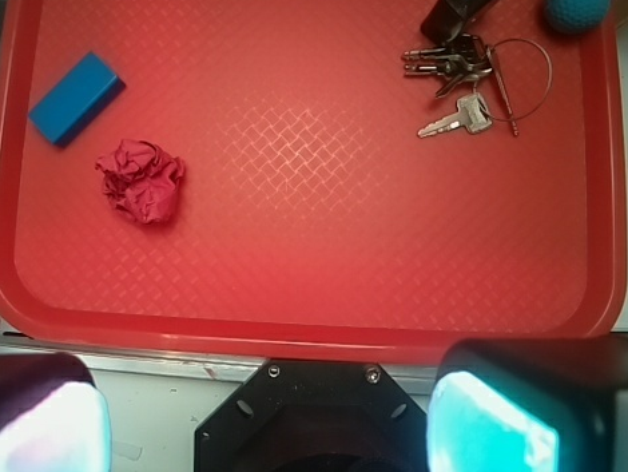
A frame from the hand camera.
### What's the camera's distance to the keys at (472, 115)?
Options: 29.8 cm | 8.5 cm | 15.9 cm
29.8 cm

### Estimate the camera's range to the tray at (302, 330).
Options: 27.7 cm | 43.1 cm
27.7 cm

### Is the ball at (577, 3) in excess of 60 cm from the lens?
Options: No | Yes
No

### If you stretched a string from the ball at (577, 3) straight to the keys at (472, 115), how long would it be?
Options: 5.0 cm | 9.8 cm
9.8 cm

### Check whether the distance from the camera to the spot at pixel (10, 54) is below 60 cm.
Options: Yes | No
Yes

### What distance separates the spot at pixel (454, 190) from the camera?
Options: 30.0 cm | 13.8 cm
30.0 cm

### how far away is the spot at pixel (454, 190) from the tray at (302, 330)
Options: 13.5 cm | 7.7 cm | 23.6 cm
13.5 cm

